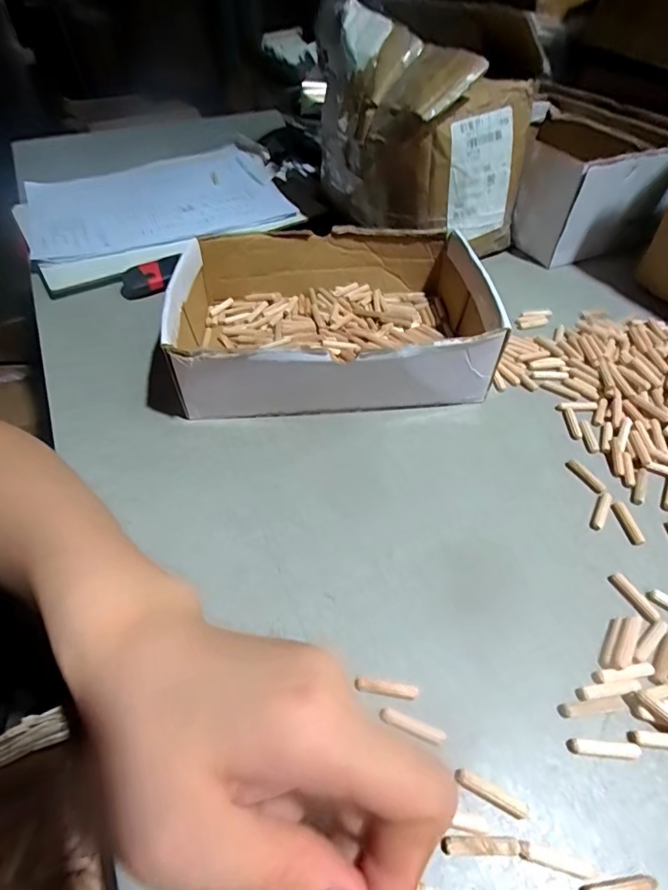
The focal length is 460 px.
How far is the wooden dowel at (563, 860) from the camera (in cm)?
18.5
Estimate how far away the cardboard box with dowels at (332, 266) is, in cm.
38.4
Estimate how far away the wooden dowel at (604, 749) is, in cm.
21.2
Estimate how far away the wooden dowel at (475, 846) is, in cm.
18.9
